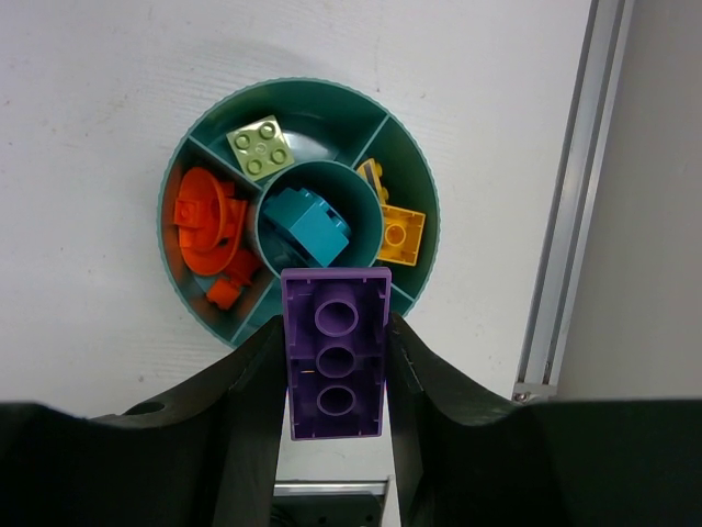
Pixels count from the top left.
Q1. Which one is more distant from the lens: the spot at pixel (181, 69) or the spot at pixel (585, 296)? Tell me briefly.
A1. Probably the spot at pixel (585, 296).

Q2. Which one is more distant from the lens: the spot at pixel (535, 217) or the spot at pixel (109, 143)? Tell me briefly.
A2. Probably the spot at pixel (535, 217).

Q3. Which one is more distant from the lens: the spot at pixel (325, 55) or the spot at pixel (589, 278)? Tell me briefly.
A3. Probably the spot at pixel (589, 278).

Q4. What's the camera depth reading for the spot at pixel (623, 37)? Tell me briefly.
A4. Close to 40.8 cm.

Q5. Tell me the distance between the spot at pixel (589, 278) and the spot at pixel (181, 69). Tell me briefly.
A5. Roughly 39.7 cm in a straight line.

